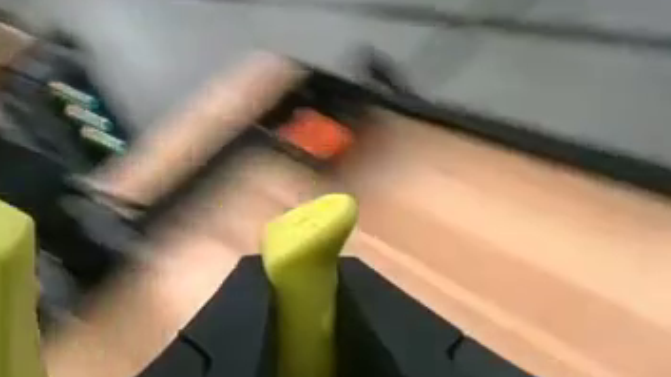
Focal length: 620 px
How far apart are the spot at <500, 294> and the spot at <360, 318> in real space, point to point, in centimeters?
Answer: around 45.3 cm
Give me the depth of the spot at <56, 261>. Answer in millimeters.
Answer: around 649 mm
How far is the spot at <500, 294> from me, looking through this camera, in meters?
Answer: around 0.516 m
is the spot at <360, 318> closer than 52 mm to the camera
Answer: no
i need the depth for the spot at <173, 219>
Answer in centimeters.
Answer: around 74.8 cm
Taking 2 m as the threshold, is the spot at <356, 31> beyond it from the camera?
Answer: yes
